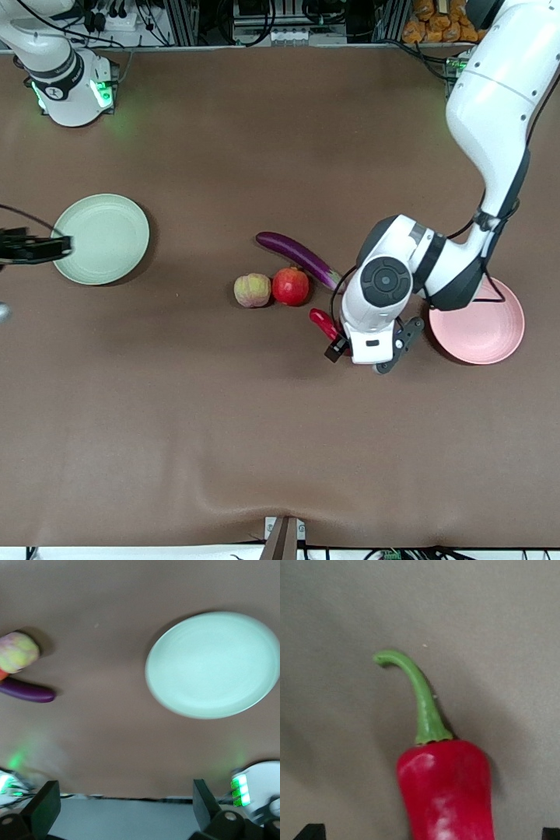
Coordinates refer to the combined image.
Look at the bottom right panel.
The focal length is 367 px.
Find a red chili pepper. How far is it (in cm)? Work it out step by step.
Position in the image: (446, 838)
Endpoints: (401, 795), (489, 781)
Apparent size = sqrt((489 - 401)^2 + (795 - 781)^2) = 89 px
Real size: about 4.0 cm
Distance from the camera = focal length * real size / apparent size = 367 * 4.0 / 89 = 16.5 cm
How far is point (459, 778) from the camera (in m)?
0.158
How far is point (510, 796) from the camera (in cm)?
18.8
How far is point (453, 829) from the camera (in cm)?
15.8
